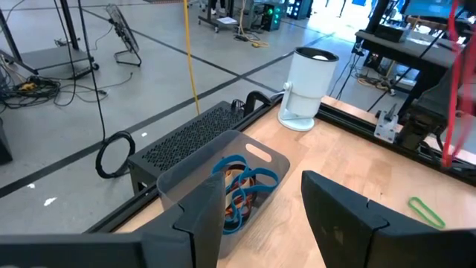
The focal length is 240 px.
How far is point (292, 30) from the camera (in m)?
5.186
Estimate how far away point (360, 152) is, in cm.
61.0
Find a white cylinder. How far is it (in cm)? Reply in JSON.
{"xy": [314, 62], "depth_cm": 53.0}
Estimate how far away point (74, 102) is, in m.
2.002
